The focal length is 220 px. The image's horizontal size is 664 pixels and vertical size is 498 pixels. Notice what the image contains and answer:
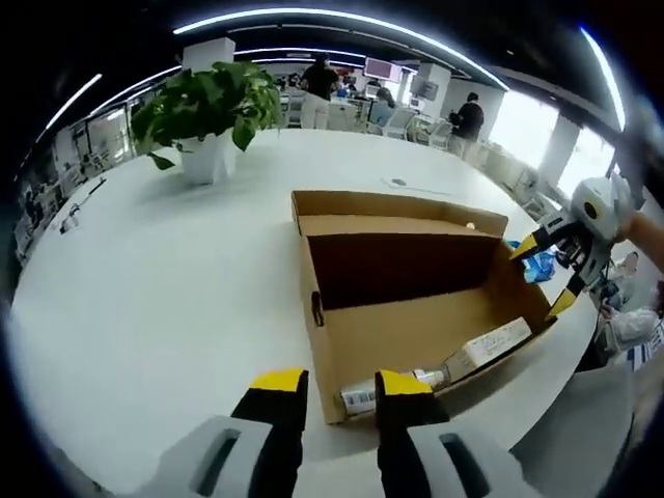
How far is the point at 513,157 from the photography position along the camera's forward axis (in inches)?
124.23

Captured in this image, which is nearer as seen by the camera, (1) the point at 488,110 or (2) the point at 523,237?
(2) the point at 523,237

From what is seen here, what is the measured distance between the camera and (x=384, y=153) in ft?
2.361

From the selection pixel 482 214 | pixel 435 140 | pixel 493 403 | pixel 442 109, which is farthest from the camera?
pixel 442 109

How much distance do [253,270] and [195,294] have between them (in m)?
0.085

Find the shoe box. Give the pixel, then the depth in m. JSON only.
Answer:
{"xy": [409, 333], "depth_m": 0.239}

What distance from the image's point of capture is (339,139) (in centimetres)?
75.8

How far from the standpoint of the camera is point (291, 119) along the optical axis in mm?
2336

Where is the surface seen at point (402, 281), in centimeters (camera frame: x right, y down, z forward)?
(7.3, 1.4, 26.5)

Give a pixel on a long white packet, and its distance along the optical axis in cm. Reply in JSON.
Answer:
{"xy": [487, 348], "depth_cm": 16.7}

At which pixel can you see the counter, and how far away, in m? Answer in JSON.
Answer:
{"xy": [156, 291], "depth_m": 0.217}

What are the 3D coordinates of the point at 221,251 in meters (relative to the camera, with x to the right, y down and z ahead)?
(-0.177, -0.027, 0.283)

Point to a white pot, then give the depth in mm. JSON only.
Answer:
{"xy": [209, 160], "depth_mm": 368}

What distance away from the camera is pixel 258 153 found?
0.568 m

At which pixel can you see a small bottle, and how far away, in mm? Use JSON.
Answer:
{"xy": [363, 397], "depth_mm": 159}

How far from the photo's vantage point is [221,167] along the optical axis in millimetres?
407

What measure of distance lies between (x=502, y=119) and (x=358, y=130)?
370.7 cm

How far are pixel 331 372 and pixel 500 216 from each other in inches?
13.18

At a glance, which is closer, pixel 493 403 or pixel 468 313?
pixel 493 403

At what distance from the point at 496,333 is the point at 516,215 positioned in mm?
720

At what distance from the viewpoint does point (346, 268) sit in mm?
227

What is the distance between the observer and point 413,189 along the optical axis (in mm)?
522
